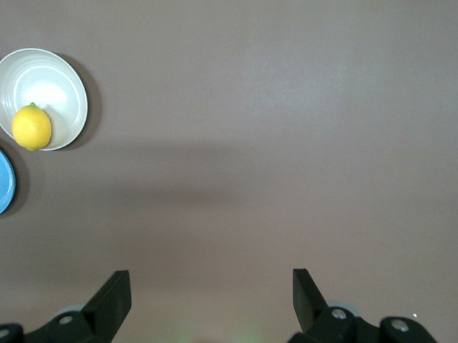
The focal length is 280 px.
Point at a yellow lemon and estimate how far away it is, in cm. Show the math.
Position in the image: (32, 126)
Edge pixels: (22, 107), (40, 148)
Size in pixels = sqrt((40 - 22)^2 + (148 - 107)^2) = 45 px
Actual size: about 8.4 cm
Distance = focal length * actual size / size in pixels = 280 * 8.4 / 45 = 52.3 cm
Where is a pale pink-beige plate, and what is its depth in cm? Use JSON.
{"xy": [64, 78], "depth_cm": 55.3}
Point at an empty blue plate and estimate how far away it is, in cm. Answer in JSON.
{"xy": [3, 182], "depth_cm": 60.2}
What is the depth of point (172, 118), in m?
0.565
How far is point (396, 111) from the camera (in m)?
0.539
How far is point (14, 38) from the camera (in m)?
0.548
